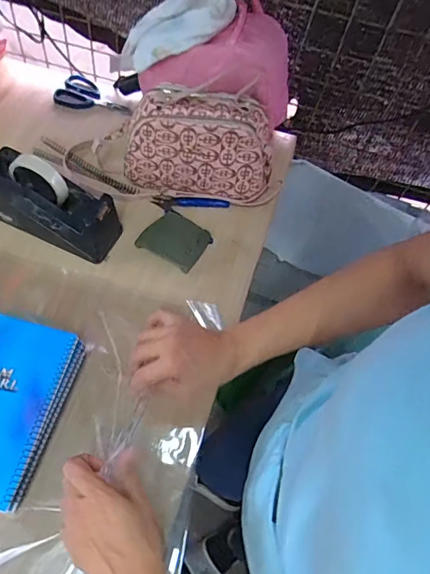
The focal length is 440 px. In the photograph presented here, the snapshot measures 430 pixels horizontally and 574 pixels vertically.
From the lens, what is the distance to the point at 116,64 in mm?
770

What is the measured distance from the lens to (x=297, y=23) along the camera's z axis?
29.29 inches

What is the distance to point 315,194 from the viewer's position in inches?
38.43

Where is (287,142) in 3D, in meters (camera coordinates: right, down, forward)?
(0.134, -0.284, 0.879)

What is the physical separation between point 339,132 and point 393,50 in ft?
0.564

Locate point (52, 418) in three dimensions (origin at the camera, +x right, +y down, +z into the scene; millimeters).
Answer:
(-191, 152, 495)

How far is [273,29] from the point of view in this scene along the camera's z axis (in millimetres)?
731

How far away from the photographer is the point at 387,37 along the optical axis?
2.417 feet

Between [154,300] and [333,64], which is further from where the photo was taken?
[333,64]

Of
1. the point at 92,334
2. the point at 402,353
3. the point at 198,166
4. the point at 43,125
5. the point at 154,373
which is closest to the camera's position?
the point at 402,353

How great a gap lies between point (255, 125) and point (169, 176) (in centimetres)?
15.5

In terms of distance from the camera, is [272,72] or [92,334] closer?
[92,334]

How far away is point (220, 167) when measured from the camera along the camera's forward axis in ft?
2.224

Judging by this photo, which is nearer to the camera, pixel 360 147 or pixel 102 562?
pixel 102 562

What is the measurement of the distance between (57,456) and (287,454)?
10.82 inches

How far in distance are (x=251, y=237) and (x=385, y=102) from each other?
0.379 m

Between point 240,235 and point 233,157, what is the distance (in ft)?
0.398

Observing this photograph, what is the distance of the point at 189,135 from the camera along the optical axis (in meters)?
0.627

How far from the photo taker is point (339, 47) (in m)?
0.772

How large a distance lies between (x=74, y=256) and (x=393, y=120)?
63.7 centimetres

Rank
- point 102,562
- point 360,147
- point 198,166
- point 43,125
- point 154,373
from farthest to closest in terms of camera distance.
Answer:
point 360,147
point 43,125
point 198,166
point 154,373
point 102,562

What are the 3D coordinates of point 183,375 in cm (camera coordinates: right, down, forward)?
(-3.7, 9.3, 46.9)

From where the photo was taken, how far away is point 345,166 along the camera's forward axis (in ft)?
3.166
